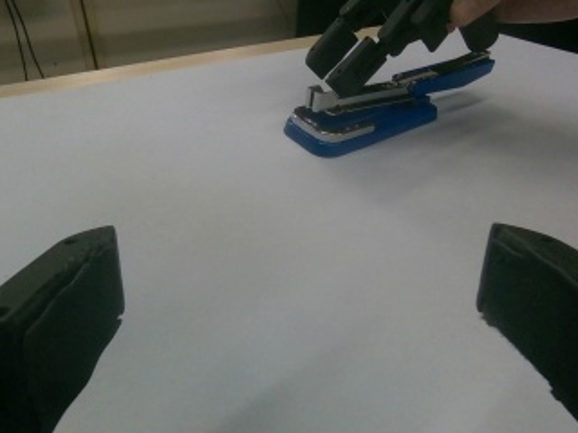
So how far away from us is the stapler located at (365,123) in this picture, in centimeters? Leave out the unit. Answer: 30.1
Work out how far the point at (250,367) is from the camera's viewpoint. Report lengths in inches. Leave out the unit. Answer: 6.2
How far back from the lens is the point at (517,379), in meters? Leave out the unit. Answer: 0.167
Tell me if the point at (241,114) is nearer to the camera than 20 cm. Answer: No.
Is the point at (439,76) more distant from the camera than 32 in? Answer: No.
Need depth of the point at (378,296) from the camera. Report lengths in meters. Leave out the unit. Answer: 0.192
